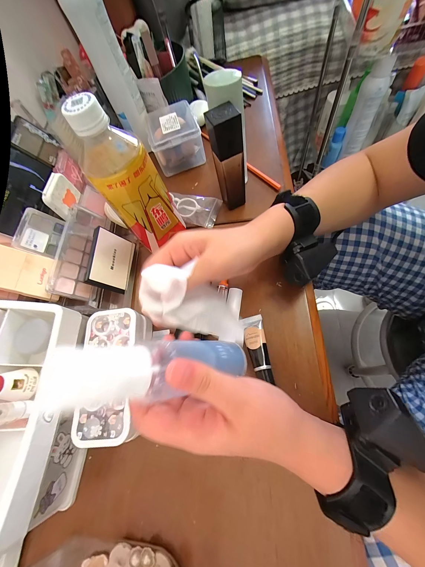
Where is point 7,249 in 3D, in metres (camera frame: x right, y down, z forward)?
(-0.235, -0.039, 0.250)

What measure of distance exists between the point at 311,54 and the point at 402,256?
581 mm

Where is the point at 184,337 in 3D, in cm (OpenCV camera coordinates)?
(-2.4, 4.6, 18.6)

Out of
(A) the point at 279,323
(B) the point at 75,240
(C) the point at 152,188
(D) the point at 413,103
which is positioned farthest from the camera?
(D) the point at 413,103

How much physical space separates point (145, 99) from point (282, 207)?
1.129ft

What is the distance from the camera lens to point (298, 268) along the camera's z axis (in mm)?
229

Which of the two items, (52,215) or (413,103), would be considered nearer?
(52,215)

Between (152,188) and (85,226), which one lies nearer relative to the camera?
(152,188)

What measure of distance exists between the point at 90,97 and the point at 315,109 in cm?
76.6

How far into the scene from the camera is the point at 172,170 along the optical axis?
0.400 metres

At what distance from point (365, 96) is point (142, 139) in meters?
0.490

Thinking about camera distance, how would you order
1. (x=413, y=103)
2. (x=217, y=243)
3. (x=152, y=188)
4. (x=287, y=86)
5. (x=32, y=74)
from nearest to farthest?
(x=217, y=243) → (x=152, y=188) → (x=32, y=74) → (x=413, y=103) → (x=287, y=86)

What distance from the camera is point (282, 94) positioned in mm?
618

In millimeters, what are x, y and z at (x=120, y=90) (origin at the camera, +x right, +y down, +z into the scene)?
(-146, -308, 347)

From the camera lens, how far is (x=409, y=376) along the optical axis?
0.353m

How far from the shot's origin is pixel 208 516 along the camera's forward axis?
20.9 centimetres

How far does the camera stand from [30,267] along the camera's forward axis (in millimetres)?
262

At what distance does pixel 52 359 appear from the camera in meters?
0.220

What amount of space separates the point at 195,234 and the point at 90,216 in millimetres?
209

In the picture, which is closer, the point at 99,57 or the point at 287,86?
the point at 99,57

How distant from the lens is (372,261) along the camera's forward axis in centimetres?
34.0

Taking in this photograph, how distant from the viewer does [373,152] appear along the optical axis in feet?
0.863

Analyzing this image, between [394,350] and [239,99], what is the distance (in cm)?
56.2
